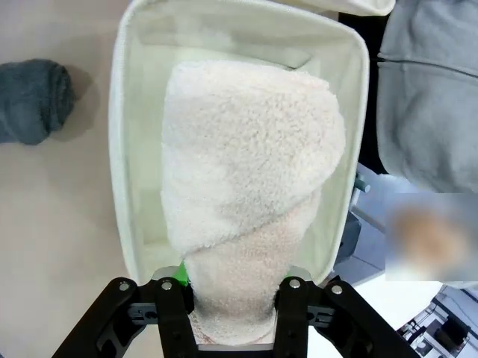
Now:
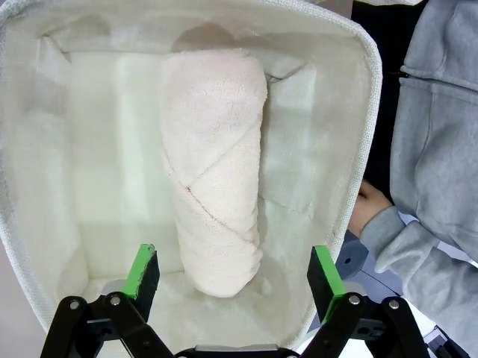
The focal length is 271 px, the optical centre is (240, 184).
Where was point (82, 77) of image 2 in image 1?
[152, 65]
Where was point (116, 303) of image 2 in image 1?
on the gripper
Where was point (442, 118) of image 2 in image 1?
[413, 88]
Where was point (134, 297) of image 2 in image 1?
on the gripper
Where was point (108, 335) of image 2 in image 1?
on the gripper
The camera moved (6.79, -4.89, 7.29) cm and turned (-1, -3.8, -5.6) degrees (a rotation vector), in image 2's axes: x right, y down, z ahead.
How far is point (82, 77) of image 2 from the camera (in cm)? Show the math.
In image 1: (152, 65)
Lens distortion: too large to triangulate
Estimated depth ≈ 18.6 cm
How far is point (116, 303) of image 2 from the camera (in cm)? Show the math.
In image 1: it moves with the camera, so can't triangulate
Estimated depth ≈ 8.7 cm
